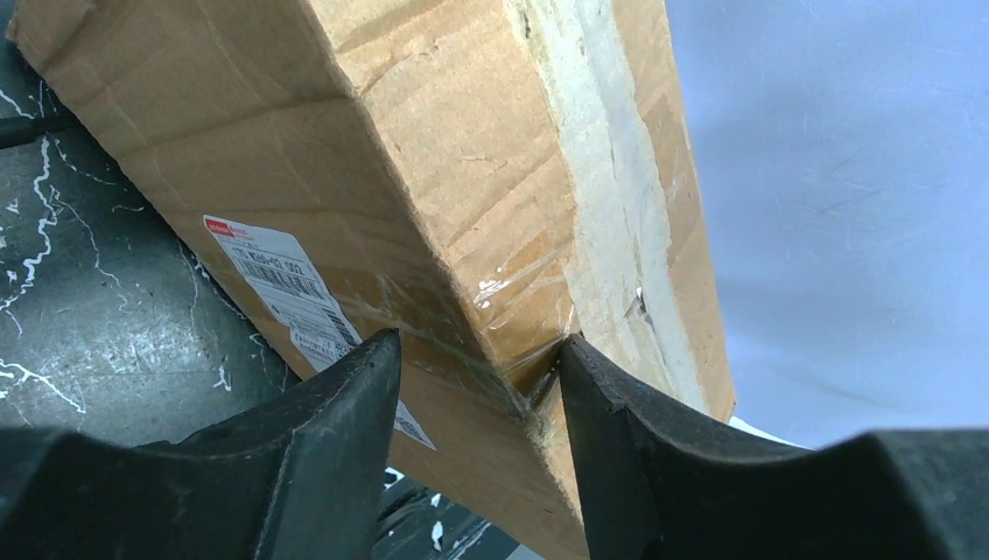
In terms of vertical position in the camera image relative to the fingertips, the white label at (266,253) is further up.
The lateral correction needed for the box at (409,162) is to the left.
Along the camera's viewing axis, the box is 9.9 cm out.
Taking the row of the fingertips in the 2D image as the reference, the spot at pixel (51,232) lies above it.
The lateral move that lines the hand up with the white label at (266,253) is 7.5 cm left.
